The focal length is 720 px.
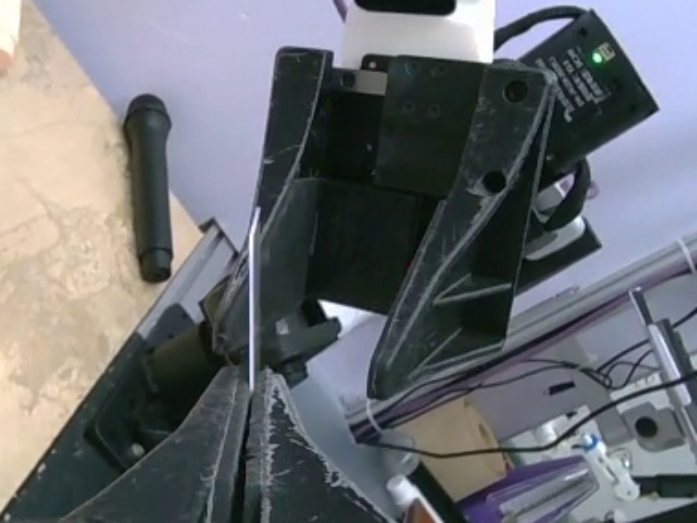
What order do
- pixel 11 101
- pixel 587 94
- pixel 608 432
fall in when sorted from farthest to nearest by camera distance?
pixel 608 432 → pixel 11 101 → pixel 587 94

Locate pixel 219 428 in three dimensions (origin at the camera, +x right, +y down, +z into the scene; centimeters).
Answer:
(-2.0, 2.5, 10.7)

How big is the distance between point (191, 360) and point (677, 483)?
125.4 centimetres

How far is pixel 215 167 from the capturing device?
2.597 ft

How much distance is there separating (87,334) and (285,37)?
379 millimetres

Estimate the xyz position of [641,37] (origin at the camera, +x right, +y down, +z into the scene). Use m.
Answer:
(0.273, -0.210, 0.693)

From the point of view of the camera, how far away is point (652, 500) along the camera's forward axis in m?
1.47

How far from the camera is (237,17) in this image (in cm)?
72.6

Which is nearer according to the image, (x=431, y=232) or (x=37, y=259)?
(x=431, y=232)

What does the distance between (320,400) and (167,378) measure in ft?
1.05

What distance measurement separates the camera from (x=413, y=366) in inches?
8.83

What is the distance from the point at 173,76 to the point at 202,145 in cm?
8.0

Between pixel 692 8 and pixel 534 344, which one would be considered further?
pixel 534 344

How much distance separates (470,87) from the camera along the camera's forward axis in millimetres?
259

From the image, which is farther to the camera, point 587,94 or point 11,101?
point 11,101

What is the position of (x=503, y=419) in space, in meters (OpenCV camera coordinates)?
(0.199, 0.204, 0.941)

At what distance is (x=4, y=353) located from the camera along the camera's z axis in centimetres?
43.4

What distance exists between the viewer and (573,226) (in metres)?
0.43

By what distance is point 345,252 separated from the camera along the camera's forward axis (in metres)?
0.29

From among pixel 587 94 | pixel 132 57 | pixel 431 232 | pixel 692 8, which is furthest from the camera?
pixel 132 57

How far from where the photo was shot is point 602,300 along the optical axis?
0.78 m

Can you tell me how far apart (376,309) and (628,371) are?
2.183 feet
